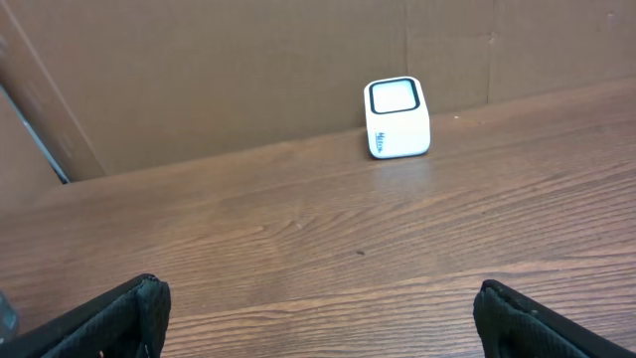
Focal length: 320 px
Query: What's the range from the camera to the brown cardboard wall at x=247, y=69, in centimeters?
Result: 58.9 cm
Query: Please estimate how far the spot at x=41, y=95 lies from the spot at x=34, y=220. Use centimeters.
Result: 25.5 cm
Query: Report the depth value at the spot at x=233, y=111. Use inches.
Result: 24.9 in
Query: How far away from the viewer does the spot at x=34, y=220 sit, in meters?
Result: 0.555 m
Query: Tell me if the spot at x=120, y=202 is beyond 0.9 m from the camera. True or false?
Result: false
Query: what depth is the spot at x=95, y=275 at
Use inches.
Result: 15.5 in
